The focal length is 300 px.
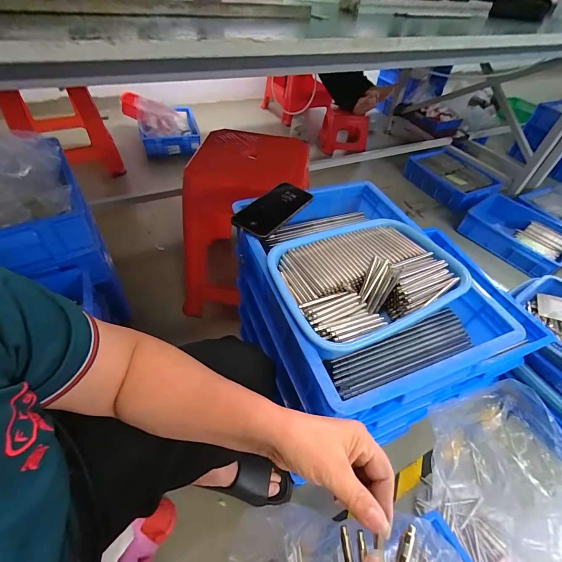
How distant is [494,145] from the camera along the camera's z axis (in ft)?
6.64

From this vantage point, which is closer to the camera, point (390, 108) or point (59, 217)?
point (59, 217)

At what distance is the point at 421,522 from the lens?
56.6cm

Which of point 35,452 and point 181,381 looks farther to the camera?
point 181,381

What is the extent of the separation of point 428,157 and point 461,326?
63.54 inches

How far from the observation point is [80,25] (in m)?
0.41

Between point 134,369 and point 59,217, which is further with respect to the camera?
point 59,217

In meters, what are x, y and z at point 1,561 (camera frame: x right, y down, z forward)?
(-0.162, 0.163, 0.176)

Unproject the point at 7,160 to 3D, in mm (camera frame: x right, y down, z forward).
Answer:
(-615, -272, 683)

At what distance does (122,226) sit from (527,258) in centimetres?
161.5

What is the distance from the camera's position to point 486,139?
2.01m

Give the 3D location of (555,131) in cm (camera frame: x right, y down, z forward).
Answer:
(123.2, -67.2, 136.6)

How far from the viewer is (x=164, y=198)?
119.8 cm

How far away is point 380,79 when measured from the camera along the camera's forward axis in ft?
7.12

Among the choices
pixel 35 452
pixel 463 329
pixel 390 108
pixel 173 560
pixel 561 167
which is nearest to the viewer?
pixel 35 452

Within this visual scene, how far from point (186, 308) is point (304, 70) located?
2.351ft

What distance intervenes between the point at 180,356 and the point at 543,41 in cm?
111.0

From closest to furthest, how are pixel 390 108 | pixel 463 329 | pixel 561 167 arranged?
pixel 463 329 < pixel 561 167 < pixel 390 108

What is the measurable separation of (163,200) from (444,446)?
1206mm

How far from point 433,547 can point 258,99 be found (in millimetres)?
2315

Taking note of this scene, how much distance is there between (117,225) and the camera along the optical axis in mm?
1170

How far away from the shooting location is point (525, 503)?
0.70 metres

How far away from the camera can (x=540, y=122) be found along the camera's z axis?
178.0 cm
